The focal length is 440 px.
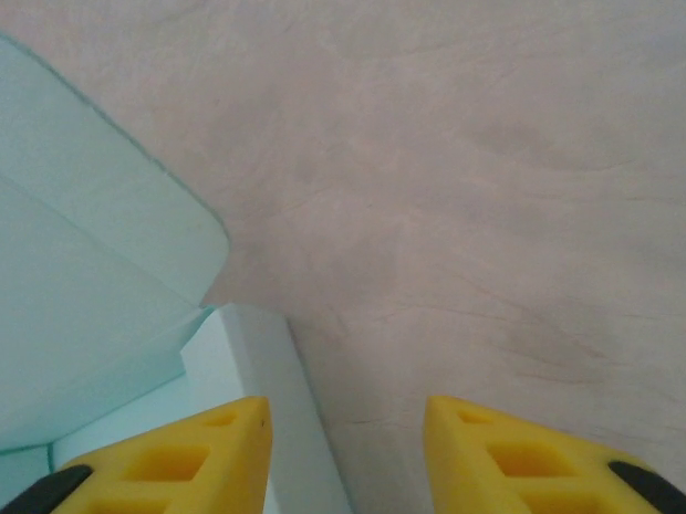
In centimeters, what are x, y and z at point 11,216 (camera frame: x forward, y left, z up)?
(9.5, 7.3, 0.9)

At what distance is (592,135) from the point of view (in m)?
0.138

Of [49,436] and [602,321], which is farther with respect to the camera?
[49,436]

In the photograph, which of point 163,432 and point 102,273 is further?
point 102,273

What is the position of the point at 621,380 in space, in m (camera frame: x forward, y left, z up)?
(0.124, -0.080, -0.035)

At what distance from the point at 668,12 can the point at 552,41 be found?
0.032 meters

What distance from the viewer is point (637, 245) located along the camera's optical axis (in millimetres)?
128

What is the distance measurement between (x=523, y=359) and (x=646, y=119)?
0.083 meters

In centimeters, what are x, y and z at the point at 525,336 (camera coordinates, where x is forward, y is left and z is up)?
(13.6, -5.7, -2.5)

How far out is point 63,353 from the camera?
0.135 metres

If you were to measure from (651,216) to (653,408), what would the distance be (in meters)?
0.055

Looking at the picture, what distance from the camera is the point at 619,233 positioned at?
130mm

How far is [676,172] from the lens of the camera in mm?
127

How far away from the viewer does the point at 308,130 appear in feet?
0.601

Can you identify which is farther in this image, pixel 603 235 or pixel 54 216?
pixel 603 235

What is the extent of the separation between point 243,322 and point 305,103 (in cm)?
10.0

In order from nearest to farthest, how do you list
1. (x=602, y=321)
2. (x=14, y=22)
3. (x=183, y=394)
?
(x=602, y=321) → (x=183, y=394) → (x=14, y=22)

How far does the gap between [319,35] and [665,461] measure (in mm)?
195

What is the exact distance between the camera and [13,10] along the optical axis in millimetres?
306

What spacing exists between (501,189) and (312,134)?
0.264ft

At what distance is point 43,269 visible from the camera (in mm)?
108

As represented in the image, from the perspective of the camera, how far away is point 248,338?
13.7 cm

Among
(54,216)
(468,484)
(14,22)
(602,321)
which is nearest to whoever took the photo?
(468,484)
